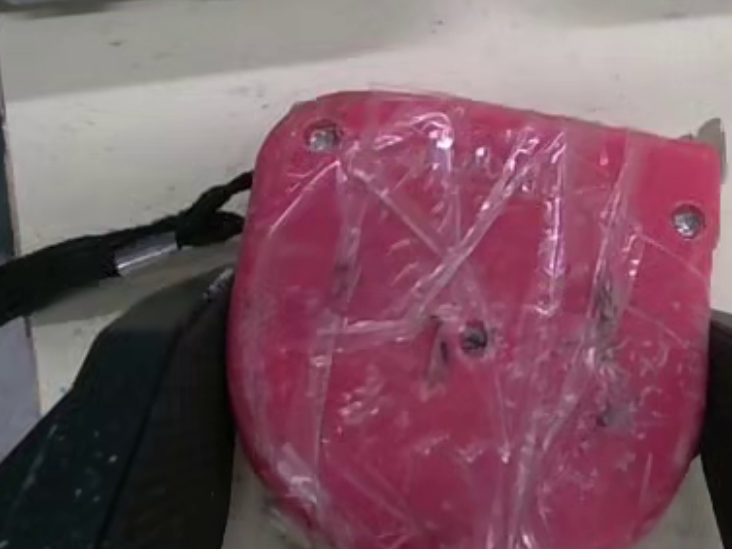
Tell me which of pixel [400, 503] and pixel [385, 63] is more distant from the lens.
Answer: Pixel [385, 63]
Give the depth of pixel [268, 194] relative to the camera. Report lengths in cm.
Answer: 8.9cm
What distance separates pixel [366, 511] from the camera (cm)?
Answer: 8.1cm
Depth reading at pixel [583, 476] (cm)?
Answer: 8.2cm
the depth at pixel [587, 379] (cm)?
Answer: 8.4cm
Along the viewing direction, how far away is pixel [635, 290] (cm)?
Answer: 8.7cm
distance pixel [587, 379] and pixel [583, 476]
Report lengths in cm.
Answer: 1.0cm
